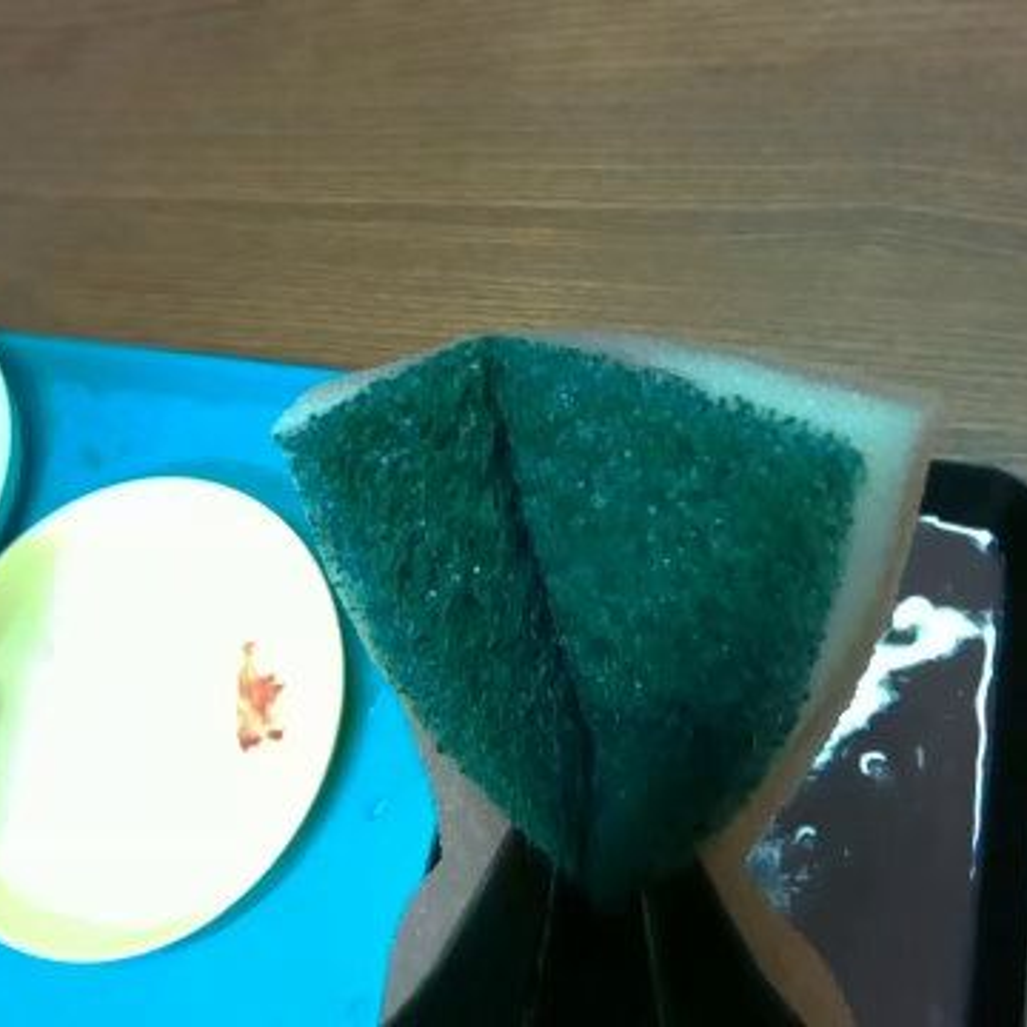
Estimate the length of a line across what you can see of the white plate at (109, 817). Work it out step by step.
Real size ≈ 18.9 cm
Edges: (116, 957), (144, 481)
Apparent size = sqrt((144 - 116)^2 + (957 - 481)^2) = 477 px
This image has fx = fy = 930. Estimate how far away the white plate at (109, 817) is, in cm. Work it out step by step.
Distance from the camera = focal length * real size / apparent size = 930 * 18.9 / 477 = 36.8 cm
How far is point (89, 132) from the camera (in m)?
0.506
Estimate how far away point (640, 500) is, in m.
0.082
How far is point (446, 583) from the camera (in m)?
0.083
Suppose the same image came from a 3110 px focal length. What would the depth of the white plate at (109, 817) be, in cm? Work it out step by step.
Distance from the camera = focal length * real size / apparent size = 3110 * 18.9 / 477 = 123.2 cm
